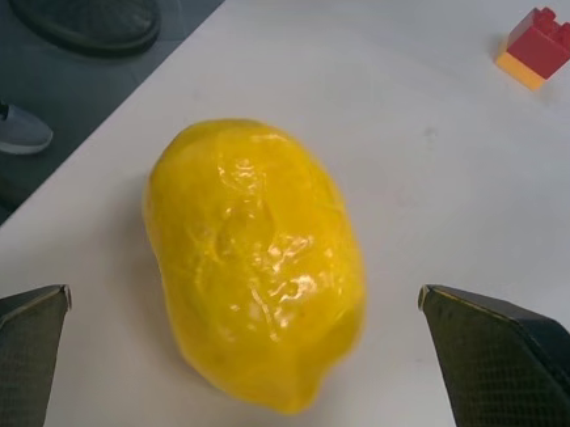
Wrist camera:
> wondering how long the lemon at (x=256, y=263) is
Round it.
7 cm
> wondering how long the small red block at (x=537, y=45) is
Round it.
4 cm
> For a two-finger grasp, how wide is the lemon at (x=256, y=263)? Round it.
5 cm
> I want to know how far the small red block at (x=537, y=45) is from the lemon at (x=256, y=263). Round it.
29 cm
> quick check: the lemon at (x=256, y=263) or the small red block at (x=537, y=45) closer to cam?
the lemon
